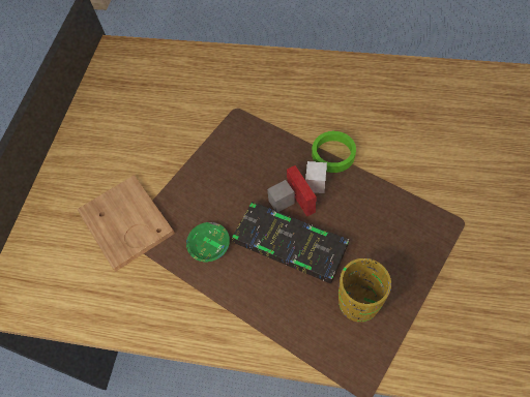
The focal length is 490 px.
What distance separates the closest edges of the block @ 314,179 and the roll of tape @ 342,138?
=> 1.1 cm
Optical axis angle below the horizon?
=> 60°
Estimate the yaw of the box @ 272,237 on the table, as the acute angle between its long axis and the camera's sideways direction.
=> 26°
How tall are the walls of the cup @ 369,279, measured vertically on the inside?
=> 10.9 cm
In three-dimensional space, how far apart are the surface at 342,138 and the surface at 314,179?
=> 14.7 cm
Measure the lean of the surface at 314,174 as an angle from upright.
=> 89°
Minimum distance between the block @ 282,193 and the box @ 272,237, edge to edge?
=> 0.8 cm
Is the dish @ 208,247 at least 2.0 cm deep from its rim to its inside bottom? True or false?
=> False
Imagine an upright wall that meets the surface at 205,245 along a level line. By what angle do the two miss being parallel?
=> 90°
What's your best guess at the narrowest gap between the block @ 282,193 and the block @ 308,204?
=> 0.7 cm
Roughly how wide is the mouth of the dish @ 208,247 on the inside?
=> 7.7 cm
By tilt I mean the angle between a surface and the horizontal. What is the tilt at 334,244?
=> 0°
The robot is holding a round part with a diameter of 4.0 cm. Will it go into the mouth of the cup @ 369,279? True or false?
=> True
